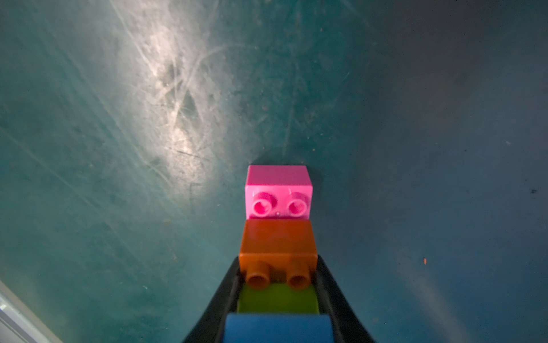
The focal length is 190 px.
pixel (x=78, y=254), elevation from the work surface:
0.0 centimetres.
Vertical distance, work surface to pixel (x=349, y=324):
6.4 centimetres.
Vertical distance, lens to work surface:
9.4 centimetres.
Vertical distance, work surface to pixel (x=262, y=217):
2.3 centimetres.
